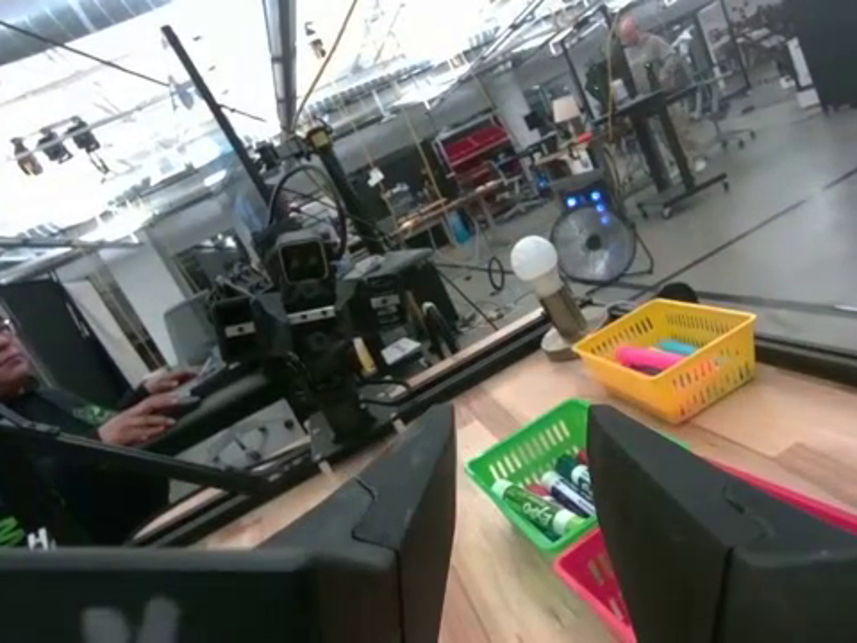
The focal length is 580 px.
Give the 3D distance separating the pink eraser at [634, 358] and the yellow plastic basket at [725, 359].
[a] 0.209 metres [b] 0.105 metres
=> [b] 0.105 metres
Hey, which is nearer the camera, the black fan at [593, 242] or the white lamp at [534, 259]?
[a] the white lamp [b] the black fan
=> [a] the white lamp
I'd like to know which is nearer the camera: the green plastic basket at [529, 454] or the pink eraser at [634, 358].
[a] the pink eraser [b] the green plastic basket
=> [b] the green plastic basket
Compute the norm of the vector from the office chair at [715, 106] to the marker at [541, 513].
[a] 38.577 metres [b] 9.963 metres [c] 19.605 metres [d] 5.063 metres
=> [d] 5.063 metres
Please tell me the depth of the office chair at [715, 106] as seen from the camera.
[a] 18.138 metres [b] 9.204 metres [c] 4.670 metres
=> [c] 4.670 metres
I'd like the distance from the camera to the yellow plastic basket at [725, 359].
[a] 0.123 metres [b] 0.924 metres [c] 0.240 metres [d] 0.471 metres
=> [d] 0.471 metres
